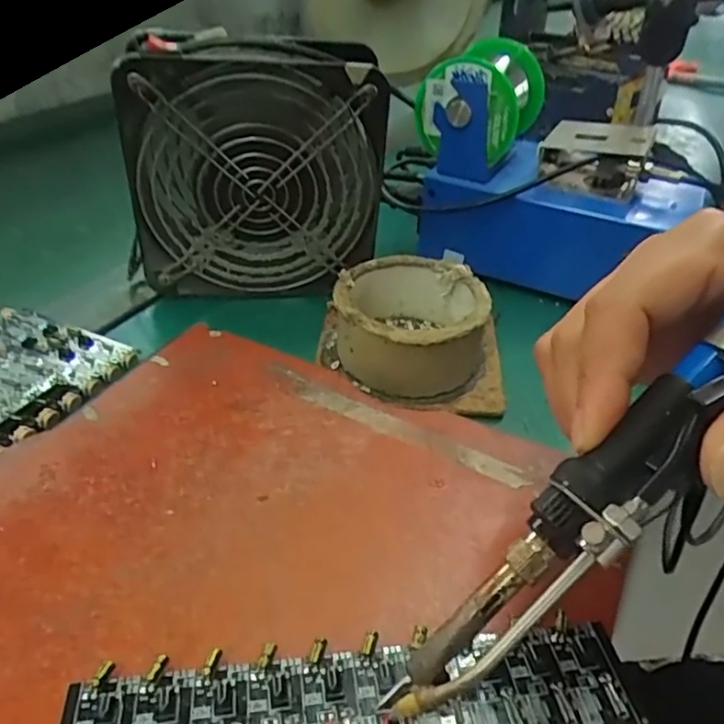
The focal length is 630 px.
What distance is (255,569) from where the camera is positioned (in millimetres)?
219

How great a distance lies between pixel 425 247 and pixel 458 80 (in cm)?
11.6

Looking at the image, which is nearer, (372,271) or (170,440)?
(170,440)

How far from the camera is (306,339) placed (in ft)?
1.498

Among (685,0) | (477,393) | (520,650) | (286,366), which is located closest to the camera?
(520,650)

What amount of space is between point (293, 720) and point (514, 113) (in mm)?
365

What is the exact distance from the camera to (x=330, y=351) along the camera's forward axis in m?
0.382

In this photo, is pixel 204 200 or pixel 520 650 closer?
pixel 520 650

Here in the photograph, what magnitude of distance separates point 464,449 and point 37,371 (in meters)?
0.222

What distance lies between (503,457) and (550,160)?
256 millimetres

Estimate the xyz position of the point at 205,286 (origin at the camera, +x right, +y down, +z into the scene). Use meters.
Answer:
(-0.104, -0.050, 0.414)

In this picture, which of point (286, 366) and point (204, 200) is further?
point (204, 200)

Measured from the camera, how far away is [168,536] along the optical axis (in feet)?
0.749

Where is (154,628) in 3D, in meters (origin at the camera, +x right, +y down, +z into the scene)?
(-0.067, 0.086, 0.201)

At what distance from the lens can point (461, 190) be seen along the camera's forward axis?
0.431 m

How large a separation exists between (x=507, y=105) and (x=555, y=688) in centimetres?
33.5

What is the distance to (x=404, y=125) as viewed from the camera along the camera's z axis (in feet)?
2.185

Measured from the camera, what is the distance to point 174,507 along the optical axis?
23.8 centimetres

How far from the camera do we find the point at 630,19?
2.169 ft

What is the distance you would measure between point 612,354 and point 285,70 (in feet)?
0.824

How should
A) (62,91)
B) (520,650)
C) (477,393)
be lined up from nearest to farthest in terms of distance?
(520,650) < (477,393) < (62,91)

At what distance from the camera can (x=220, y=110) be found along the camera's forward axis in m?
0.339

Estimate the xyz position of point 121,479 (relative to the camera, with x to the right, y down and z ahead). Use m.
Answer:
(-0.096, 0.047, 0.249)
